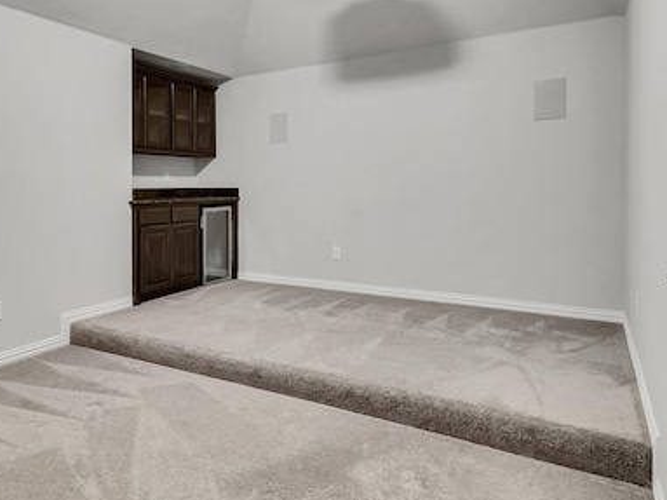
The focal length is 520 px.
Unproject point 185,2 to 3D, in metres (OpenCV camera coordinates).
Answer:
(-1.18, -1.99, 3.85)

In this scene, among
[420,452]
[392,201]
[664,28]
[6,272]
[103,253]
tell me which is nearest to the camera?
[664,28]

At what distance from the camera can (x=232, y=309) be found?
4145mm

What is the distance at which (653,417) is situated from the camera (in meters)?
2.30

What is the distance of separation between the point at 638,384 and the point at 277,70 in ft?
12.6

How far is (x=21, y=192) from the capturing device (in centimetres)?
319

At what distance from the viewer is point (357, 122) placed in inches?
189

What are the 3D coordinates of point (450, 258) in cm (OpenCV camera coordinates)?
(95, 5, 460)

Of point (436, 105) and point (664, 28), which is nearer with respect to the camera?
point (664, 28)

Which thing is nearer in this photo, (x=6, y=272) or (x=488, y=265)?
(x=6, y=272)

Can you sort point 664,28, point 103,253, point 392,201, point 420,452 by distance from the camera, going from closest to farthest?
1. point 664,28
2. point 420,452
3. point 103,253
4. point 392,201

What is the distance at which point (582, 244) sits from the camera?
4193mm

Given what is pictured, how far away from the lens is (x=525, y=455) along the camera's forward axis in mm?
2464

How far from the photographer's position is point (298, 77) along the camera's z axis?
16.3 ft

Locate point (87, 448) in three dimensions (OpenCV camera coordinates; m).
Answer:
(-1.09, 0.87, 2.22)

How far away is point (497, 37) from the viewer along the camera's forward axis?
425 centimetres

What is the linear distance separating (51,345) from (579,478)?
319 cm

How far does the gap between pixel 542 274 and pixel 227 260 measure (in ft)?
9.65

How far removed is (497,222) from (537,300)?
666 mm

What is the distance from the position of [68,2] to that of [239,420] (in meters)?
2.94

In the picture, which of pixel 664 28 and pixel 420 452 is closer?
pixel 664 28

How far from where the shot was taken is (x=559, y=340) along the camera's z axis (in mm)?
3622

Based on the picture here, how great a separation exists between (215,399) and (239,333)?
73 cm
